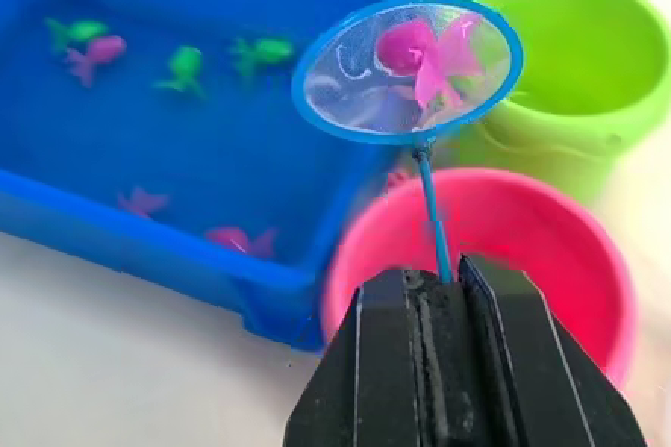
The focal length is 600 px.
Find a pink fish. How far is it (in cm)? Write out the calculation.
Position in the image: (103, 49)
Edges: (72, 73), (109, 36)
Size in the image = √((109 − 72)² + (73 − 36)²) = 52 px
Real size ≈ 3.4 cm
Distance from the camera = focal length × real size / size in the image = 600 × 3.4 / 52 = 39.2 cm
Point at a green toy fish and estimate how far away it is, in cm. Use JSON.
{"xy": [185, 64], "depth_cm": 36.7}
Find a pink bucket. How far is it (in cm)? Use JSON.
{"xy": [505, 215], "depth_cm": 24.7}
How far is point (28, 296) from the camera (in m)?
0.31
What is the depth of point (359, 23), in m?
0.20
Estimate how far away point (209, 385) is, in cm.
28.2
